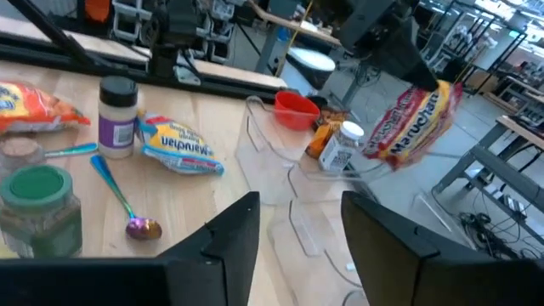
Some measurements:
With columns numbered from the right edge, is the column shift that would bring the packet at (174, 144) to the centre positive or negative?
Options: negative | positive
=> negative
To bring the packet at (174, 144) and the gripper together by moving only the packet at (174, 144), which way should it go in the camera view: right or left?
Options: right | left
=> right
